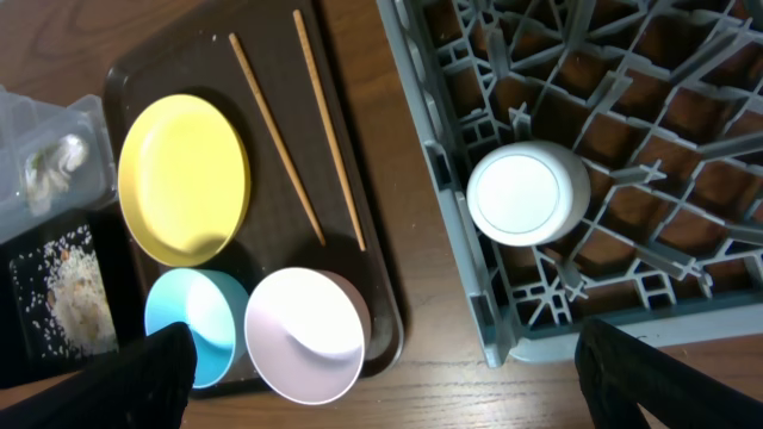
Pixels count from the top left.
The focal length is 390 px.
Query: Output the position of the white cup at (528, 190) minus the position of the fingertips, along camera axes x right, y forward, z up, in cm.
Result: (8.2, 11.5, 4.7)
